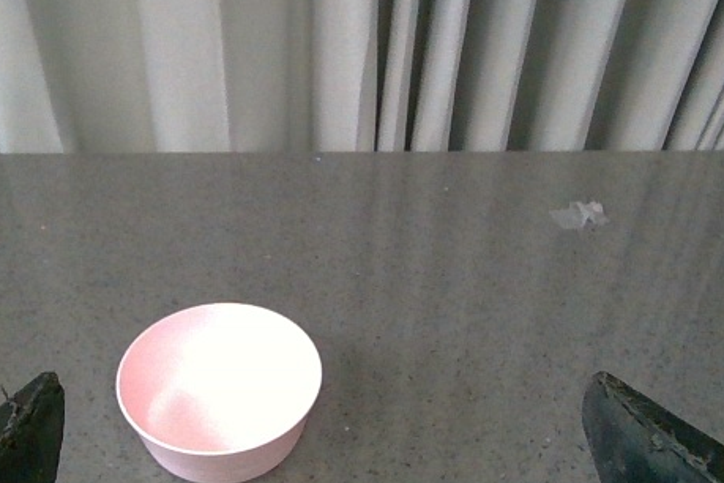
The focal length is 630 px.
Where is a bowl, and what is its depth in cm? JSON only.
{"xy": [221, 393], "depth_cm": 41.5}
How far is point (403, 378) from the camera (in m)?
0.425
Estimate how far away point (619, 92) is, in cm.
68.5
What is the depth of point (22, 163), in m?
0.696
